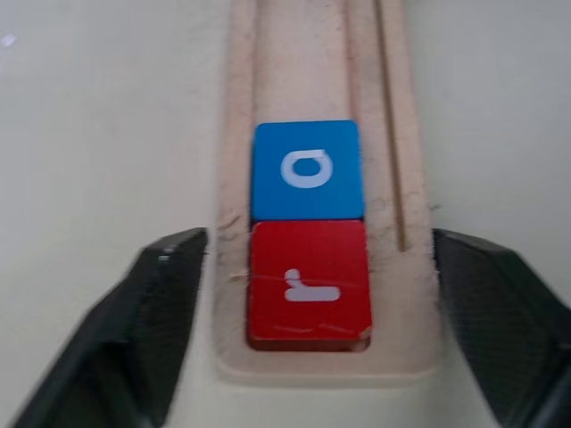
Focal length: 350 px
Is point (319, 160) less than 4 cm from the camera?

no

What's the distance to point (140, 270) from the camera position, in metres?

The range from the camera to point (140, 270) is 0.073 m.

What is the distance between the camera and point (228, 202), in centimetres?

Point (228, 202) has a depth from the camera of 9.8 cm.

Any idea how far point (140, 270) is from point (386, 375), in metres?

distance from point (140, 270) to point (386, 375) is roughly 0.062 m

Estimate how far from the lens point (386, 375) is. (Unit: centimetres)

Point (386, 375) has a depth from the camera of 8.4 cm.

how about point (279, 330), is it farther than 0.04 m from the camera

yes

